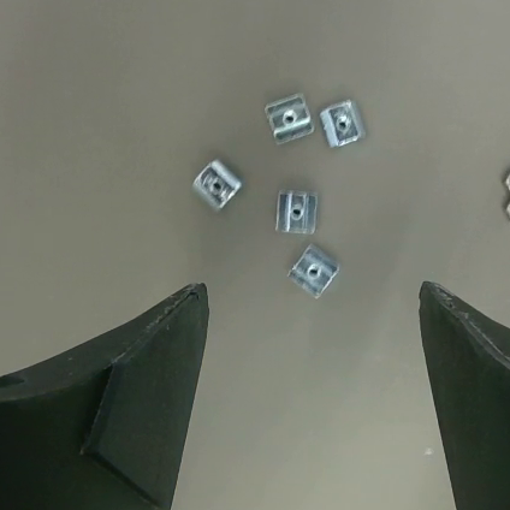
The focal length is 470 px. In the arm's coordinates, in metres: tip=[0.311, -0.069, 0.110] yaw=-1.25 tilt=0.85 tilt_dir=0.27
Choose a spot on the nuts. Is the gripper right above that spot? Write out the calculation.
Nuts: pixel (296, 211)
Where the gripper would land: (303, 267)
Gap right in the image ≈ -0.004 m
Gap up in the image ≈ 0.030 m
Image right, in the arm's axes = (cos(yaw), sin(yaw)) = (cos(-1.25), sin(-1.25)) = (0.315, -0.949)
Image up, in the arm's axes = (-sin(yaw), cos(yaw)) = (0.949, 0.315)
Move = gap right × image right + gap up × image up = -0.004 × (0.315, -0.949) + 0.030 × (0.949, 0.315) = (0.027, 0.013) m
Goal = tip + move = (0.311, -0.069) + (0.027, 0.013) = (0.338, -0.056) m
Length of the move = √(0.027² + 0.013²) = 0.030 m
Lined up (within 0.02 m)? 0.030 ≥ 0.02, so no
